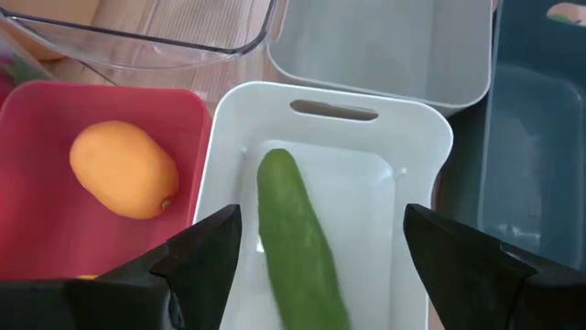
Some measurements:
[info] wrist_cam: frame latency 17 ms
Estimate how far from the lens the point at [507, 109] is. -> 25.7 centimetres
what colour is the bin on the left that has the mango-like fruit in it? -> it's red.
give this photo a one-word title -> baskets
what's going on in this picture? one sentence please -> a gripper is held over a white bin with a long green vegetable-like item in it, with other coloured bins around it.
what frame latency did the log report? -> the log reported a frame latency of 17 ms.
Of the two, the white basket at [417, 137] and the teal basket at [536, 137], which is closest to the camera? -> the white basket
